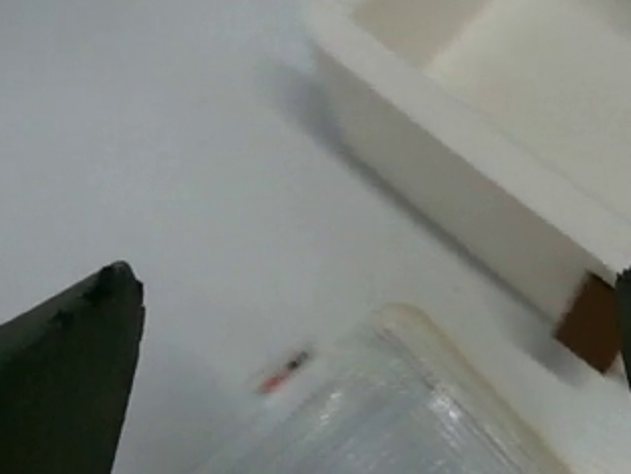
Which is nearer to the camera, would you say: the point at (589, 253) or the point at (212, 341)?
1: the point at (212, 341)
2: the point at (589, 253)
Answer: 2
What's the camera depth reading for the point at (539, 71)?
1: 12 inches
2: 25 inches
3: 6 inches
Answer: 1
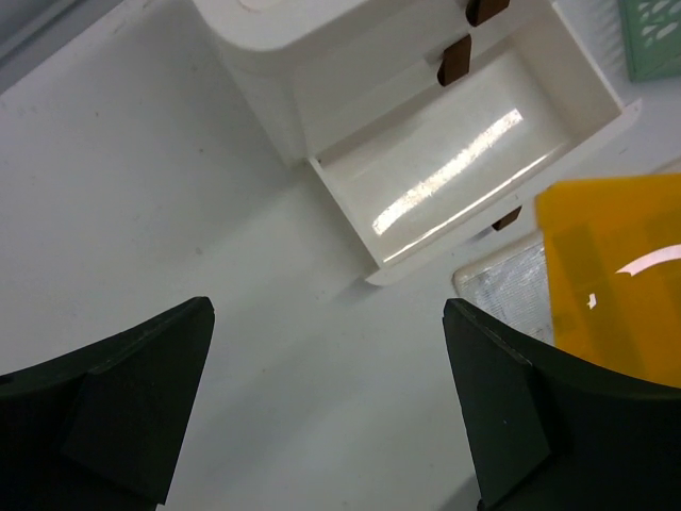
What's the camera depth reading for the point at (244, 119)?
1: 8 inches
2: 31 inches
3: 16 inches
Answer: 3
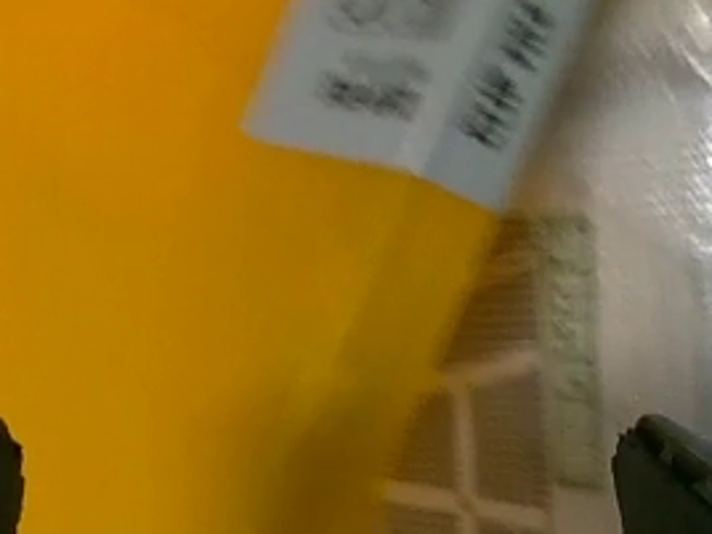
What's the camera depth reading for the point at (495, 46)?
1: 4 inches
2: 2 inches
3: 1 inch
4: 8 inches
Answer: 4
